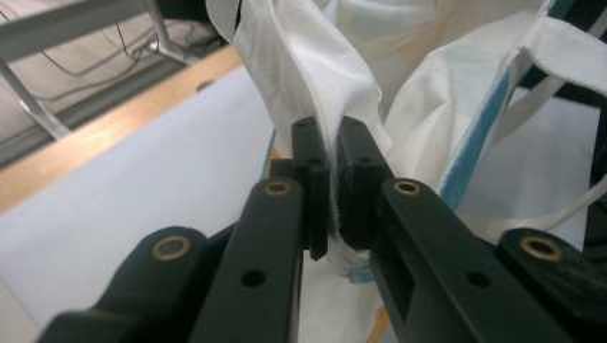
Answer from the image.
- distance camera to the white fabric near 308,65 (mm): 131
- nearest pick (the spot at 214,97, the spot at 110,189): spot at 110,189
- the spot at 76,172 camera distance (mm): 364
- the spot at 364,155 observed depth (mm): 91
